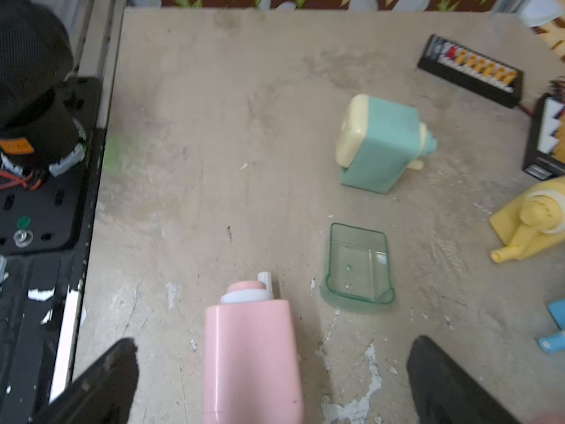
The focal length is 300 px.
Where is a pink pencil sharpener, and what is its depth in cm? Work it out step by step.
Pixel: (250, 365)
Edge pixels: (204, 362), (298, 356)
Size in pixels = √((298 − 204)² + (362 − 356)²) = 94 px
Actual size ≈ 5.2 cm
Depth = focal length × actual size ÷ size in pixels = 300 × 5.2 ÷ 94 = 16.6 cm
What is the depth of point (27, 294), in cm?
24.0
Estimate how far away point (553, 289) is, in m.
0.291
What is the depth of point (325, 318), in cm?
25.6
